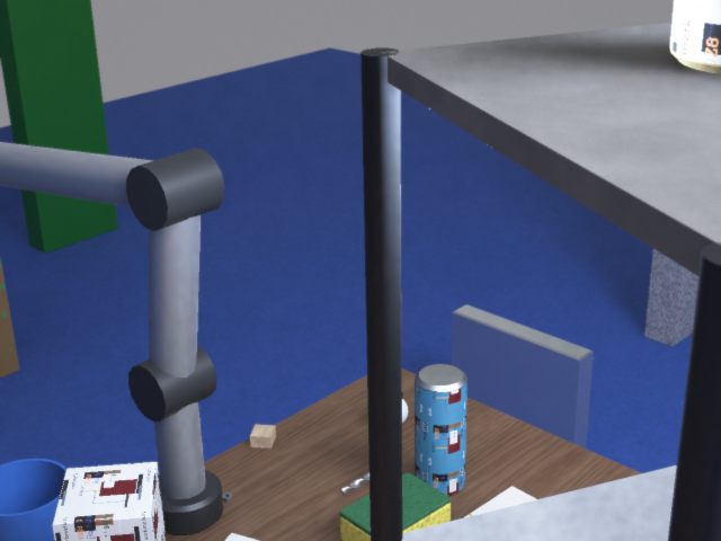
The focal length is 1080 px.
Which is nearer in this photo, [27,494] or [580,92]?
[580,92]

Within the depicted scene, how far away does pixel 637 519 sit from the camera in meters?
0.627

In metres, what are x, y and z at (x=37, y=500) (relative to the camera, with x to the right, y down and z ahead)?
(-0.306, 0.219, 1.027)

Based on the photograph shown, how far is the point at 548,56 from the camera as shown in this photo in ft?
1.600

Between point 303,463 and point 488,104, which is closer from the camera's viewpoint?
point 488,104

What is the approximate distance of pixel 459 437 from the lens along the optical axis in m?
1.105

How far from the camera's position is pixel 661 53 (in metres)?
0.489

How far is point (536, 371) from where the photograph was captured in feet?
8.771

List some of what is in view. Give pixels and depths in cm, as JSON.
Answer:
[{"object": "can", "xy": [441, 427], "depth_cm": 109.3}, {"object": "block", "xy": [263, 436], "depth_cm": 121.9}]

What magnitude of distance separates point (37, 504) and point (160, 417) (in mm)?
144

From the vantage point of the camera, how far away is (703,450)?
29.5cm

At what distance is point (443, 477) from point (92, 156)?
0.476 m

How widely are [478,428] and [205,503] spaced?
1.123 ft

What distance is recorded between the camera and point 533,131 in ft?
1.258

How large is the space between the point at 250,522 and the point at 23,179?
40.9cm

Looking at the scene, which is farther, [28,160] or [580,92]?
[28,160]

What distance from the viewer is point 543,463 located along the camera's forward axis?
118.4cm

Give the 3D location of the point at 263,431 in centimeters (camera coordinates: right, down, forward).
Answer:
(-11.1, 18.2, 122.9)
